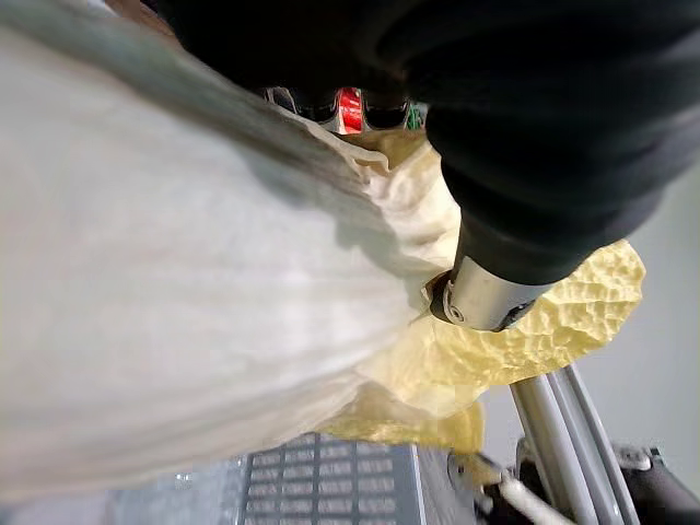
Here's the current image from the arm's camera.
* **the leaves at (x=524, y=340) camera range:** 13.2 centimeters
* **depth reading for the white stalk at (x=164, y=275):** 8.1 centimeters
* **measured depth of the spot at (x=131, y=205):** 7.7 centimeters
